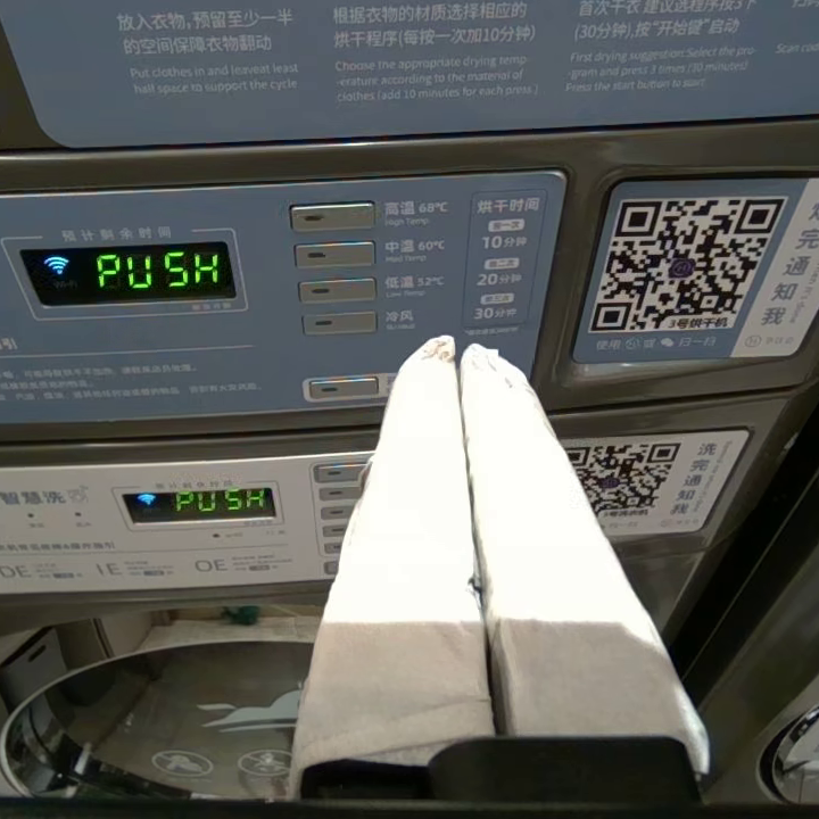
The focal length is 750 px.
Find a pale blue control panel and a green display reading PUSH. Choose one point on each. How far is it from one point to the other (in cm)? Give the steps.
Pale blue control panel: at (2, 307), depth ≈ 26.3 cm
Green display reading PUSH: at (159, 271), depth ≈ 25.5 cm
Offset across the image ≈ 5.9 cm
Depth offset = 26.3 − 25.5 = 0.8 cm
Distance = √(offset across the image² + depth offset²) = √(5.9² + 0.8²) = 6.0 cm
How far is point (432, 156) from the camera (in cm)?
23.2
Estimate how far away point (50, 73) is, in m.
0.206
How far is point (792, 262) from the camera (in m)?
0.288
